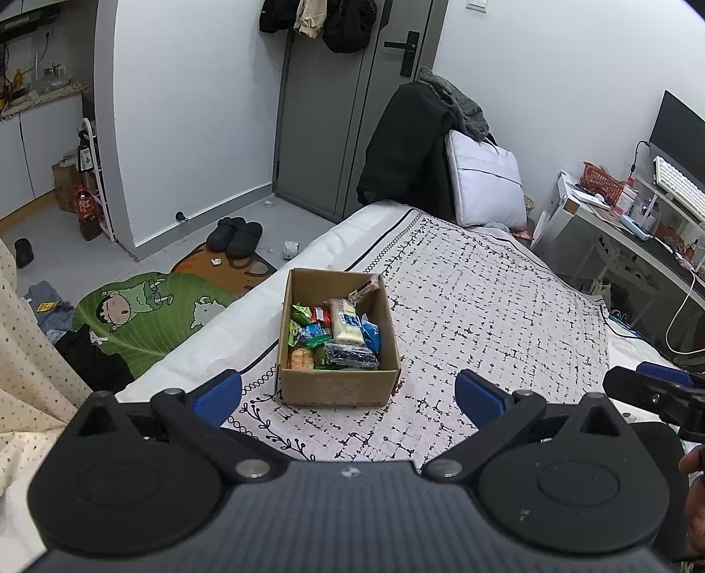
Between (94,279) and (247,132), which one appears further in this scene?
(247,132)

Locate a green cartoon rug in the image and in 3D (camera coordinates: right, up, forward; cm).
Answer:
(150,318), at (-73.5, -8.8, 104.5)

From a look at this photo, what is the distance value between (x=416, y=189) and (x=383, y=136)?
7.22 inches

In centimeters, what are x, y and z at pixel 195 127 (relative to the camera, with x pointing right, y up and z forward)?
(-68.2, 73.8, 119.7)

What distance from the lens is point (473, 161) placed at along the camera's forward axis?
865mm

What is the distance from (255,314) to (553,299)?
69.3 cm

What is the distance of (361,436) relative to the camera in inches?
16.91

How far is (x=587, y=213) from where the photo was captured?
2.209 feet

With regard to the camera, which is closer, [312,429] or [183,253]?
[312,429]

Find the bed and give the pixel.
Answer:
[485,309]

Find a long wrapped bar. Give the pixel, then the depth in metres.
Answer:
[365,292], 0.540 metres

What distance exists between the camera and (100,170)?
1.070m

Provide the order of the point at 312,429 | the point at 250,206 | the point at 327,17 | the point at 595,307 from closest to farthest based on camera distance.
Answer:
the point at 312,429, the point at 595,307, the point at 327,17, the point at 250,206

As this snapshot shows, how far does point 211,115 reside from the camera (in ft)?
4.028

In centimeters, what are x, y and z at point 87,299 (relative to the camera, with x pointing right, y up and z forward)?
(-109.1, -2.0, 103.5)

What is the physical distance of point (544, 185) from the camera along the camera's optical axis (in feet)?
3.478

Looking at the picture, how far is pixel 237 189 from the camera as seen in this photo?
1625mm

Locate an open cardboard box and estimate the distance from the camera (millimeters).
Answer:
(337,388), 412 millimeters

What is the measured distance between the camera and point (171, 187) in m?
1.256

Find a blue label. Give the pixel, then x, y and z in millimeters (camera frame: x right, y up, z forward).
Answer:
(346, 326), at (-6, -48, 484)

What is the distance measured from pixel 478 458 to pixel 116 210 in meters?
1.578

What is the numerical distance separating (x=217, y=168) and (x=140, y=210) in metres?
0.446
